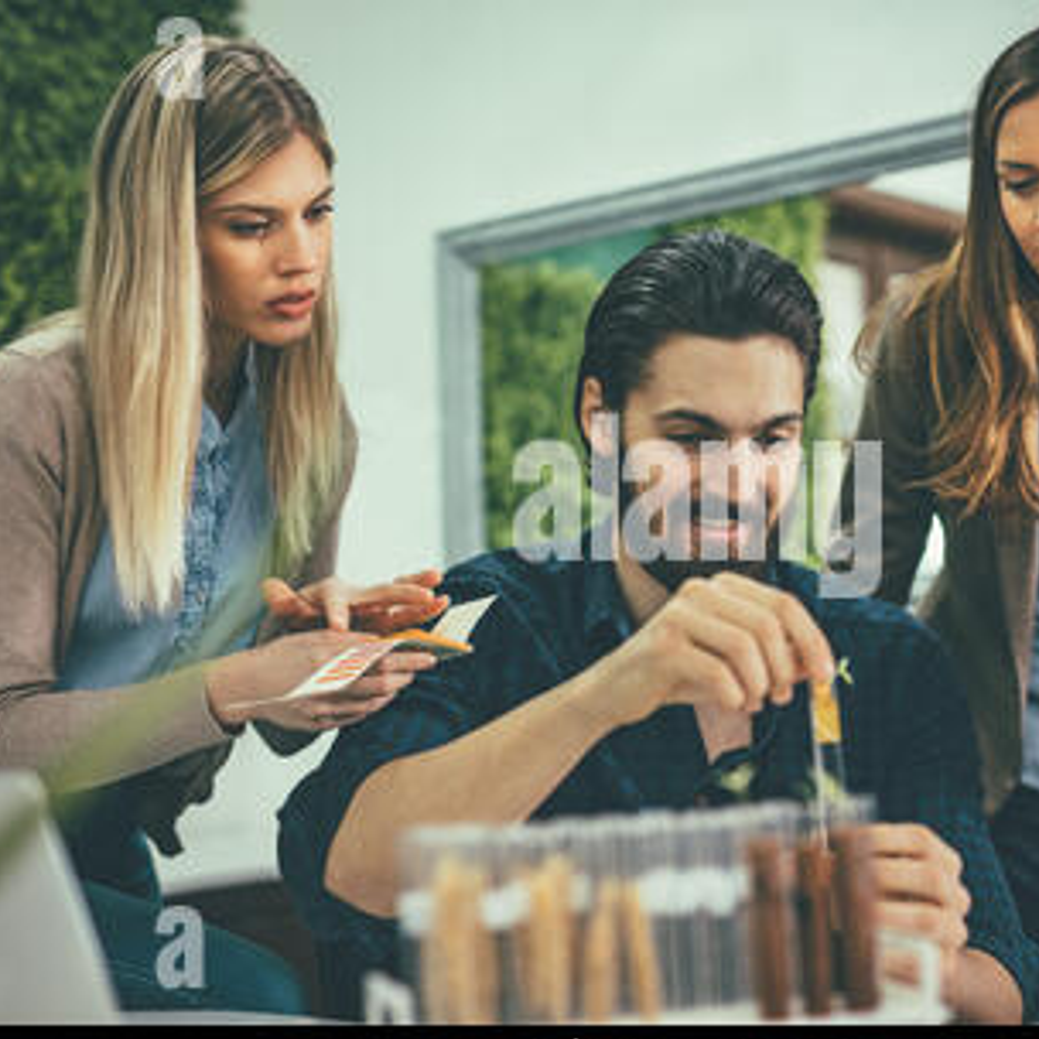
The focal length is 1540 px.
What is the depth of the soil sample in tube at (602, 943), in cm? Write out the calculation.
Edge pixels: (603, 881), (601, 1021)
Physical size ≈ 10.3 cm
Apparent size = √((603 − 601)² + (1021 − 881)²) = 140 px
Depth = focal length × physical size / apparent size = 1540 × 10.3 / 140 = 113.3 cm
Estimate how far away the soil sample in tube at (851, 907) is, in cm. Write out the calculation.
Edge pixels: (850, 825), (863, 1009)
Physical size ≈ 14.0 cm
Apparent size = √((863 − 850)² + (1009 − 825)²) = 184 px
Depth = focal length × physical size / apparent size = 1540 × 14.0 / 184 = 117.2 cm
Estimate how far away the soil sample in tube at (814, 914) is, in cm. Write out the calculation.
Edge pixels: (812, 839), (818, 1011)
Physical size ≈ 13.0 cm
Apparent size = √((818 − 812)² + (1011 − 839)²) = 172 px
Depth = focal length × physical size / apparent size = 1540 × 13.0 / 172 = 116.4 cm
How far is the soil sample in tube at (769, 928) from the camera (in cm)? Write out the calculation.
Edge pixels: (767, 838), (776, 1019)
Physical size ≈ 13.6 cm
Apparent size = √((776 − 767)² + (1019 − 838)²) = 181 px
Depth = focal length × physical size / apparent size = 1540 × 13.6 / 181 = 115.7 cm
